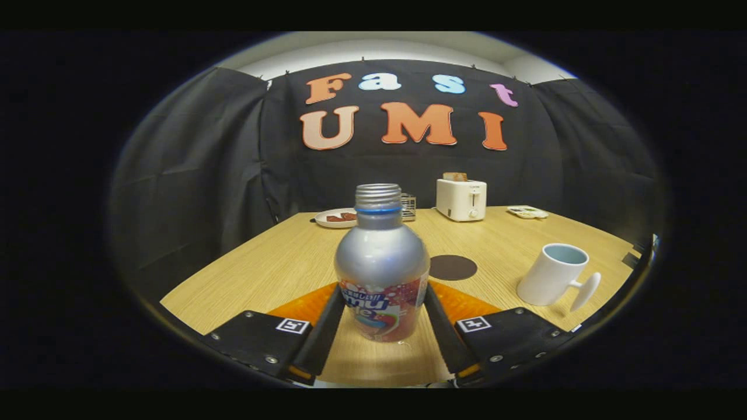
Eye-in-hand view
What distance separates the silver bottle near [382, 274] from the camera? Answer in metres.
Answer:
about 0.105 metres
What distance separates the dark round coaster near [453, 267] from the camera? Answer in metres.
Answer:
about 0.270 metres
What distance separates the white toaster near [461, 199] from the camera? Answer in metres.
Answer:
about 0.521 metres
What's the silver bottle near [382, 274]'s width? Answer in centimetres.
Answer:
about 6.0 centimetres
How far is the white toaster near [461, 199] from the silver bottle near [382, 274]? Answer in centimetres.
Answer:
about 49.2 centimetres
